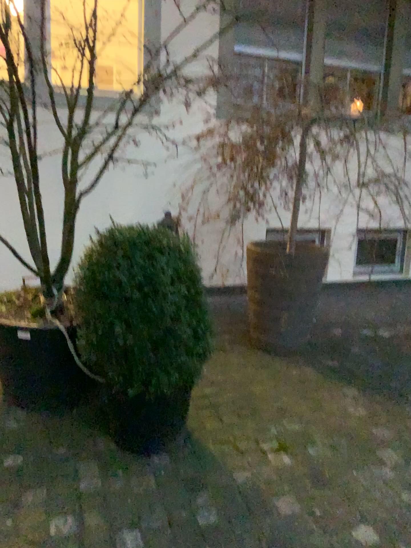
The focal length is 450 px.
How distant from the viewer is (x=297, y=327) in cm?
315

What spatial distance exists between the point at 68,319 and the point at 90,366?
0.33 m

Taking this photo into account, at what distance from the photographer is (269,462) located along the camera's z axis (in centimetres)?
211

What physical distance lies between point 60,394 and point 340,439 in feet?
4.53

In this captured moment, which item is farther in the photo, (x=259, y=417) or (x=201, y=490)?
(x=259, y=417)

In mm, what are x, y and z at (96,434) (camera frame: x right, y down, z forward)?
(-500, 769, 2094)

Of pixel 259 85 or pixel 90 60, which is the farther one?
pixel 259 85

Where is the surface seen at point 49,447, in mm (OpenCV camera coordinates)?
(-693, 800, 2023)

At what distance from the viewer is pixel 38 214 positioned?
232 cm

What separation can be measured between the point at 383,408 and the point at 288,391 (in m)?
0.50

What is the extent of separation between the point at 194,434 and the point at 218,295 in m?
2.15

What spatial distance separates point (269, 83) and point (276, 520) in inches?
82.7

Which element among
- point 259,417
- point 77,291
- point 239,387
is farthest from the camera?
point 239,387

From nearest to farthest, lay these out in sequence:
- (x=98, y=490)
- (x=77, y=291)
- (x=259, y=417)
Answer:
1. (x=98, y=490)
2. (x=77, y=291)
3. (x=259, y=417)

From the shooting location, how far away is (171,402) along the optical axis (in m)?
2.06

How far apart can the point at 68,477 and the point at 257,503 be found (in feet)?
2.59

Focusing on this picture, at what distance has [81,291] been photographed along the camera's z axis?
1.92 meters

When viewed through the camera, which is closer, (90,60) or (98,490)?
(98,490)

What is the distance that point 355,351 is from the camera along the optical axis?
3045 millimetres

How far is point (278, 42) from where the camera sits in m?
4.29

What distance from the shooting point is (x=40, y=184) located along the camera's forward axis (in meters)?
3.74

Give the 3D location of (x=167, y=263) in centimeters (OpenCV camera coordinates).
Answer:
(-15, -2, 185)

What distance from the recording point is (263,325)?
3.18 m
